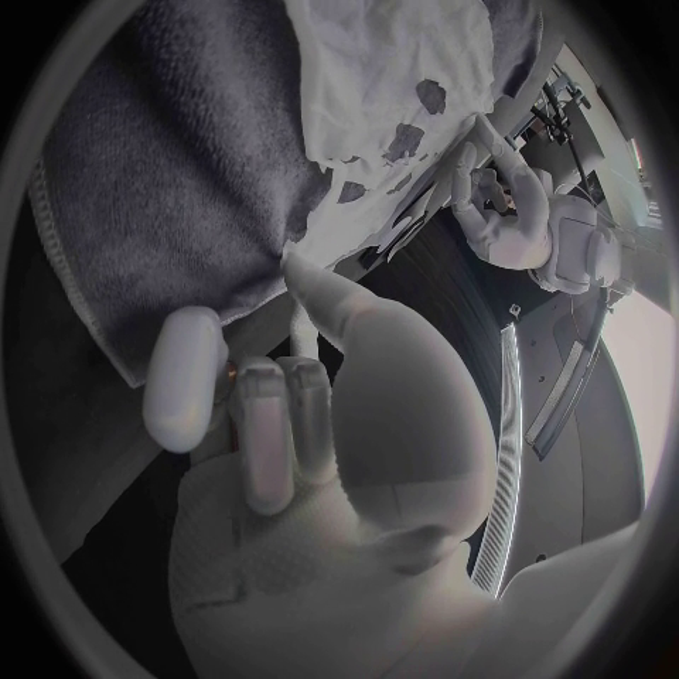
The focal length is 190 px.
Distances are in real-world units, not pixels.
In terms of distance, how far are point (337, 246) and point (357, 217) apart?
3.3cm

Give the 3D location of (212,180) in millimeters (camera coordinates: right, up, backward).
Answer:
(-40, 43, -48)

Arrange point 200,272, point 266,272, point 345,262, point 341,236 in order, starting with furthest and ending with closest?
point 345,262 > point 341,236 > point 266,272 > point 200,272

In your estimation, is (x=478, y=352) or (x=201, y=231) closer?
(x=201, y=231)

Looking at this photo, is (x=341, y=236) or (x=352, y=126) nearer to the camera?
(x=352, y=126)

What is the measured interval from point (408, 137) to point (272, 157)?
0.110m

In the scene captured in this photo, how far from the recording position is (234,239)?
0.080 metres

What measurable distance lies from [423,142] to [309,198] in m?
0.119

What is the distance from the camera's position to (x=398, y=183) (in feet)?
0.533

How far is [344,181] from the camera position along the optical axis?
0.351ft

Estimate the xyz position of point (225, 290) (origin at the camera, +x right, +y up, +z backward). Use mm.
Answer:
(-65, 23, -104)

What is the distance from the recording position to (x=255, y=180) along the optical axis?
2.42 inches

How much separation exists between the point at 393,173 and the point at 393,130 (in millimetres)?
52

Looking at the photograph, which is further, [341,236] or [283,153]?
[341,236]

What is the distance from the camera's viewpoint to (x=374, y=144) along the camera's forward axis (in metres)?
0.092

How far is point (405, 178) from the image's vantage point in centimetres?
16.3

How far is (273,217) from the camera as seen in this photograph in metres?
0.088

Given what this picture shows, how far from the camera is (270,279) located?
139mm

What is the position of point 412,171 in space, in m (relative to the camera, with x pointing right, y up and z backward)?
(0.081, 0.138, -0.159)

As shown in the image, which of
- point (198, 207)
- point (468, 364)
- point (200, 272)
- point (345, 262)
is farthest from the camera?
point (468, 364)

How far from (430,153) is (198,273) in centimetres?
22.1

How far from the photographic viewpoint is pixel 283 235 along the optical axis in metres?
0.108

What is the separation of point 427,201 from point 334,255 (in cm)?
25.9
